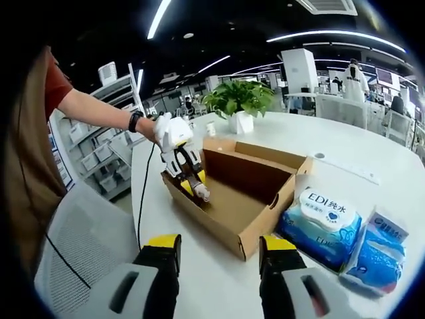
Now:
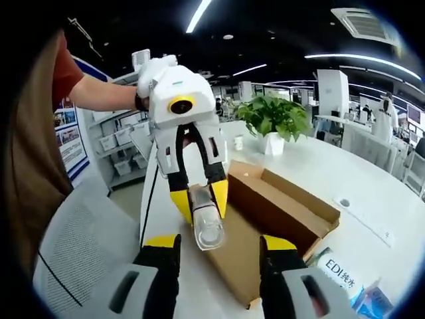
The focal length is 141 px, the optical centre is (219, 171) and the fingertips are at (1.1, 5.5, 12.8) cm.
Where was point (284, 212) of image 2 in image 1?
[256, 163]
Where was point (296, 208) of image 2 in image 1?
[271, 163]
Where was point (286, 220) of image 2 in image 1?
[260, 170]
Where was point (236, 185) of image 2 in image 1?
[211, 158]
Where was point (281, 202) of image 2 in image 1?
[254, 161]
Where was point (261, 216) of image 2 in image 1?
[237, 174]
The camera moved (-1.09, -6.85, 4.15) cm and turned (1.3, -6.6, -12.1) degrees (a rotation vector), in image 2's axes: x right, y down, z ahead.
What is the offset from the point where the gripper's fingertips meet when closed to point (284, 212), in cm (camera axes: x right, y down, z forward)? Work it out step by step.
In image 1: (256, 163)
Lens distortion: too large to triangulate
Depth ≈ 24.1 cm
Right of the camera ≈ 12.5 cm
Down from the camera ≈ 7.9 cm
Offset = (right, down, depth) − fingertips = (12.5, 7.9, 24.1) − (1.1, 5.5, 12.8) = (11.4, 2.4, 11.3) cm
Would the fingertips close on that exact spot? no
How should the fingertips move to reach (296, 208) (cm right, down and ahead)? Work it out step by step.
In image 1: (271, 163)
Lens distortion: too large to triangulate
Depth ≈ 31.6 cm
Right of the camera ≈ 20.0 cm
Down from the camera ≈ 9.6 cm
Offset = (right, down, depth) − fingertips = (20.0, 9.6, 31.6) − (1.1, 5.5, 12.8) = (18.9, 4.1, 18.8) cm
Would the fingertips close on that exact spot? no
